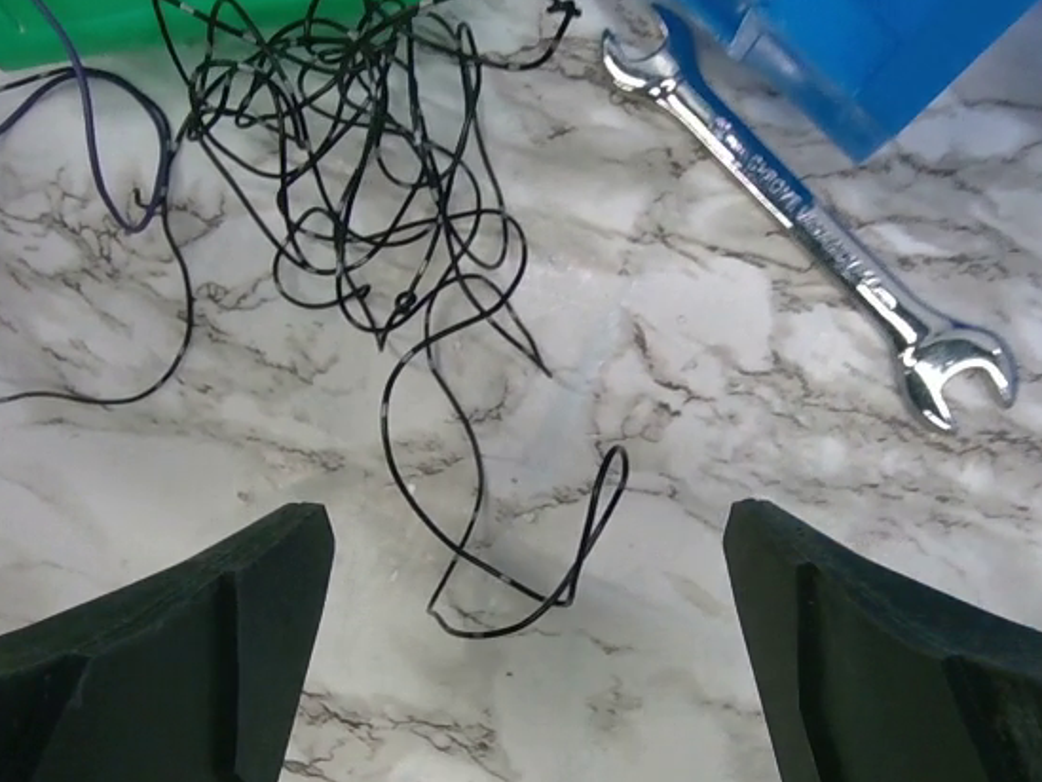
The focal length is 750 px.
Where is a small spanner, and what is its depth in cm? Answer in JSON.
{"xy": [938, 344], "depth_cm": 20.3}
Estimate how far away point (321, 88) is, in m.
0.216
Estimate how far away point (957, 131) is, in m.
0.203
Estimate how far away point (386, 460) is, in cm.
22.2
